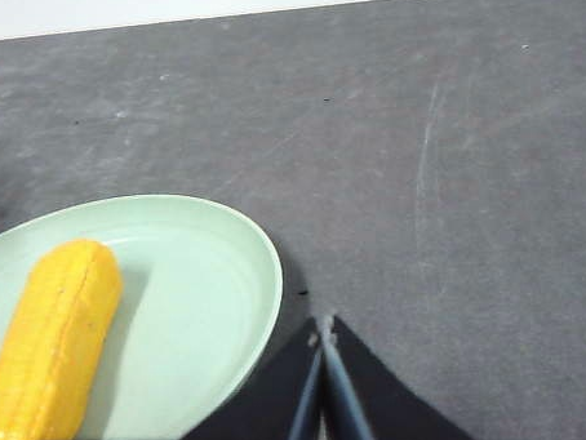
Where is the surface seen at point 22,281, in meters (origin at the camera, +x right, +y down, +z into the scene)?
(-0.154, 0.035, 0.342)

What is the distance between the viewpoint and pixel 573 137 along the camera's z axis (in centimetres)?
39.7

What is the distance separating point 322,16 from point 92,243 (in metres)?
0.499

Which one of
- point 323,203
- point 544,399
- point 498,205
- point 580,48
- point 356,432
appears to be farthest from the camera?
point 580,48

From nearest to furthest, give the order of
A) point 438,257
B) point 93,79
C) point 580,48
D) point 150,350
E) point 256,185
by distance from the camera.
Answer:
point 150,350 < point 438,257 < point 256,185 < point 580,48 < point 93,79

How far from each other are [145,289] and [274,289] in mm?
86

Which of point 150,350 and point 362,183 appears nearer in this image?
point 150,350

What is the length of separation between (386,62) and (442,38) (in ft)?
0.259

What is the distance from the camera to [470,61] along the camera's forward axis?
0.531m

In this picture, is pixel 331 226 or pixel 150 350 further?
pixel 331 226

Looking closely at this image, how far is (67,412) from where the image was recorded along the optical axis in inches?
9.49

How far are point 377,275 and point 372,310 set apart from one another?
26 mm

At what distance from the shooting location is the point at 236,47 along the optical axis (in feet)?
2.155

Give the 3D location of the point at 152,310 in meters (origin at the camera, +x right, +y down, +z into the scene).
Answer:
(-0.074, 0.048, 0.311)

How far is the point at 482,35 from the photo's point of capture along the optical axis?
58.1cm

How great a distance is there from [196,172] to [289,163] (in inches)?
2.74

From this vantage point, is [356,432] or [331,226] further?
[331,226]

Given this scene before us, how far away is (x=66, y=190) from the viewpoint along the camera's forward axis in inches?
17.31

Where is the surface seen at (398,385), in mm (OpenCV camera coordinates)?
(18, 28, 97)

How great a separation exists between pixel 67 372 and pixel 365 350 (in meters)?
0.178

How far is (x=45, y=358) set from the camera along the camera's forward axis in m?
0.245

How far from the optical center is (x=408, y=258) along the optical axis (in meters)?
0.320

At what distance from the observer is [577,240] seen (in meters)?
0.310
